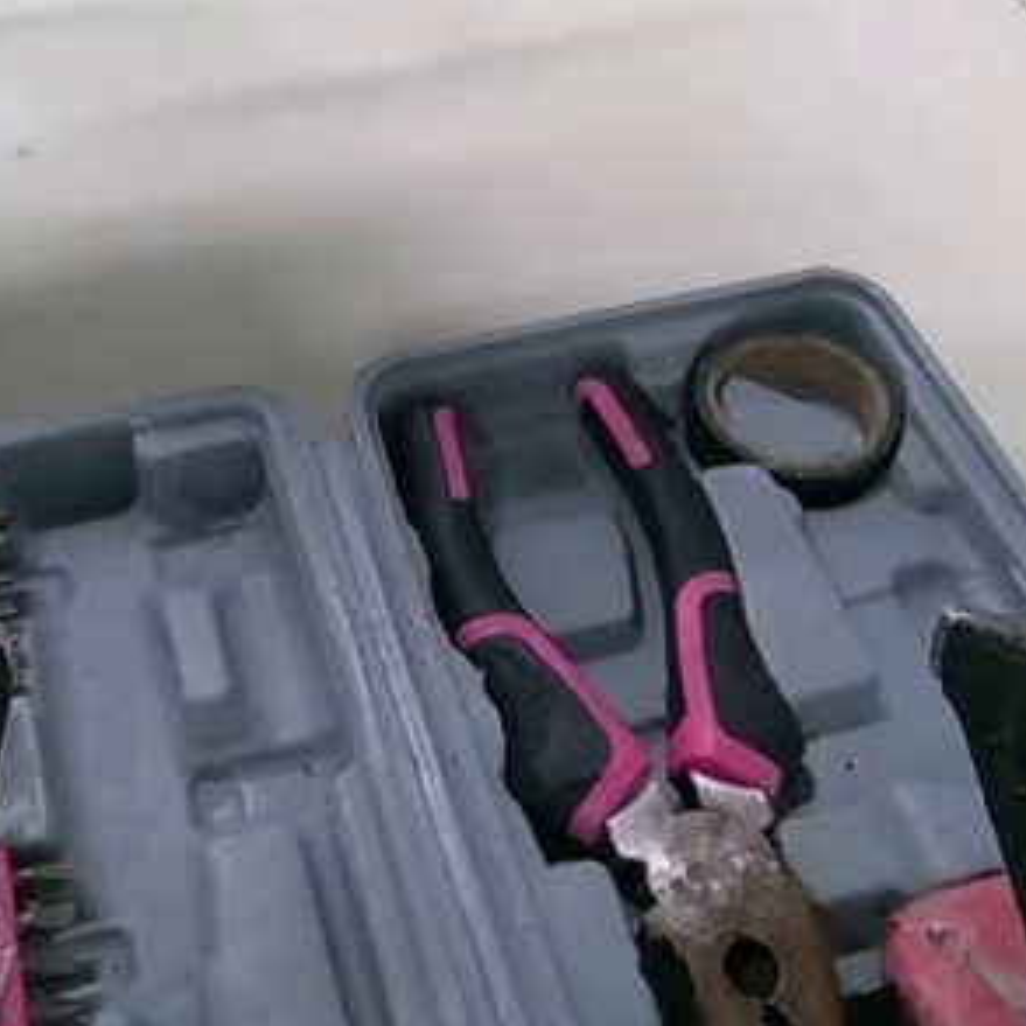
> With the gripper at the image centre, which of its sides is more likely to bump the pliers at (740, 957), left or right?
Right.
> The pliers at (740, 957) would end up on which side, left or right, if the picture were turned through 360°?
Right.
